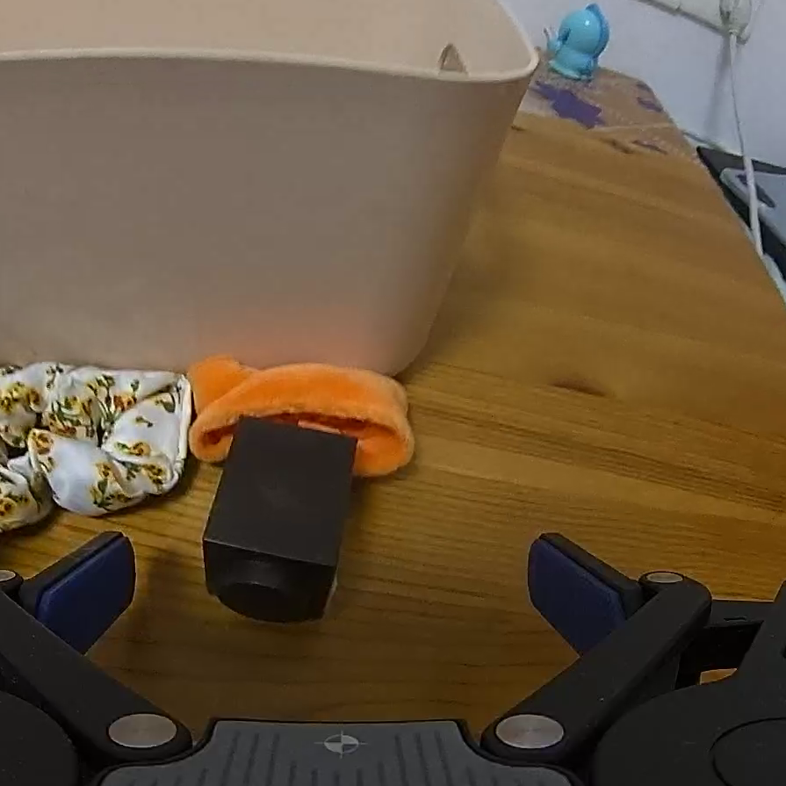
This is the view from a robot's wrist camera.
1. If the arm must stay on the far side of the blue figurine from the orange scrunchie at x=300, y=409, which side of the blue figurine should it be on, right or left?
Right.
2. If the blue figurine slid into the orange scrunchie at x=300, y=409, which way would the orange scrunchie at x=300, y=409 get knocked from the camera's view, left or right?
Left.
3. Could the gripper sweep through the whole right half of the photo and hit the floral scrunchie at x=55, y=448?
No.
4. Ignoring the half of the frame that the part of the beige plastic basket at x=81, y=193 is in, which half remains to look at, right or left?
Right.
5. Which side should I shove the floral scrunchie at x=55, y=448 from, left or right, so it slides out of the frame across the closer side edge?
Right.
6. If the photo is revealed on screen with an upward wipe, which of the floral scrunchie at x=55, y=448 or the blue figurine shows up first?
The floral scrunchie.
